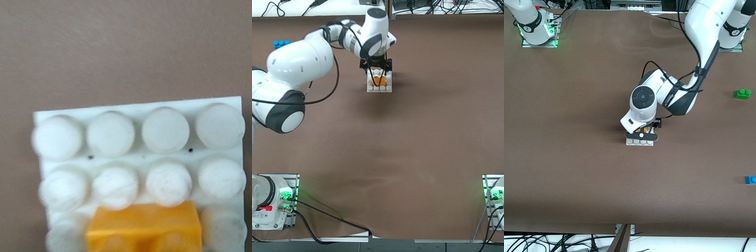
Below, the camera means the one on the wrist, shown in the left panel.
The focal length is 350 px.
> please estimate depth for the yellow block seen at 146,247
roughly 0.182 m
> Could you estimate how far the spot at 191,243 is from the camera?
roughly 0.179 m
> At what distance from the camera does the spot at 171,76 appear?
roughly 0.212 m
